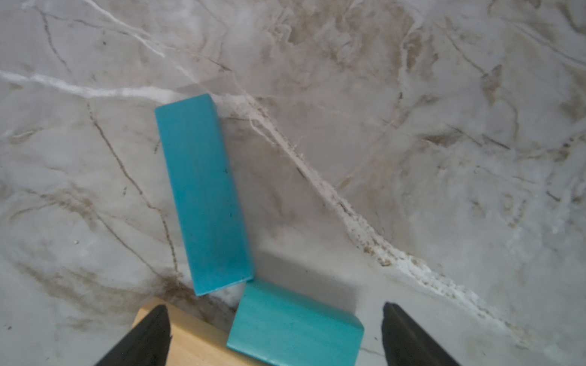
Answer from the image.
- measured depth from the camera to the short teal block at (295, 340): 0.12 m
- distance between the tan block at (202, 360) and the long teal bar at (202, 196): 0.07 m
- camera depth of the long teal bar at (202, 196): 0.12 m
